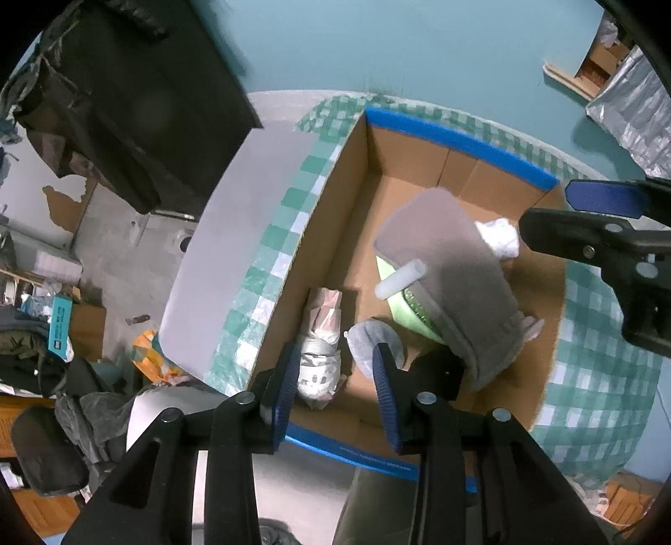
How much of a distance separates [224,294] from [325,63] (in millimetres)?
773

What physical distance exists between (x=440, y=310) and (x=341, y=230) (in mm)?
140

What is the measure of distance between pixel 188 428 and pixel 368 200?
0.976 feet

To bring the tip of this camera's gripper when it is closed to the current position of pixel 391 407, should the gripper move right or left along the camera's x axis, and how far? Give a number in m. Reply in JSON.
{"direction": "right", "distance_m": 0.020}

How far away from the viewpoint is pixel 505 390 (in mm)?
192

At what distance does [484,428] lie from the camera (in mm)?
64

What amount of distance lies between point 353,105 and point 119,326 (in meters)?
1.656

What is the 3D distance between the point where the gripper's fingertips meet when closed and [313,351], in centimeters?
10.3

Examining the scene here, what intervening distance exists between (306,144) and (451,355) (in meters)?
0.333

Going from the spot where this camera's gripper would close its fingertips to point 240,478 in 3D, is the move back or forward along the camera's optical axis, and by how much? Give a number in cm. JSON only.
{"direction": "back", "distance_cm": 8.6}

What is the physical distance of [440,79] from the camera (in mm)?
540

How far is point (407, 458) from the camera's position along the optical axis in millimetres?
169

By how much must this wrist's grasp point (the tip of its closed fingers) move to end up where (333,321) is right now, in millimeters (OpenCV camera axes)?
(-1, 2, 105)

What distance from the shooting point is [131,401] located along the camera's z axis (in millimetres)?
629

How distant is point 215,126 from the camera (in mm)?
701

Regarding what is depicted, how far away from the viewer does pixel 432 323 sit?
24.1 centimetres

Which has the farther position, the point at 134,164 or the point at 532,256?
the point at 134,164

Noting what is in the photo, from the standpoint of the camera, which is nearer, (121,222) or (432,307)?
(432,307)

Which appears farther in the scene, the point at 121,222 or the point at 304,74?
the point at 121,222

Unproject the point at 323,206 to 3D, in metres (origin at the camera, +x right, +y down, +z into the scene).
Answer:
(-0.009, -0.064, 0.211)

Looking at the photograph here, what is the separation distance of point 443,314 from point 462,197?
0.546ft

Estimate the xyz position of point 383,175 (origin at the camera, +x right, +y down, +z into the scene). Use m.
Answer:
(0.064, -0.138, 0.311)

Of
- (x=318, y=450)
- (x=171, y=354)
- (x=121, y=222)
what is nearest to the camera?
(x=318, y=450)

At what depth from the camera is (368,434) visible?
211mm

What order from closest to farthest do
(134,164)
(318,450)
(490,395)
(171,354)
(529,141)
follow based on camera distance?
1. (318,450)
2. (490,395)
3. (171,354)
4. (134,164)
5. (529,141)

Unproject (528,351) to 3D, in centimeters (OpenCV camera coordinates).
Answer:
(17.7, 6.3, 17.9)

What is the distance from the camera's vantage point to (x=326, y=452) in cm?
15.3
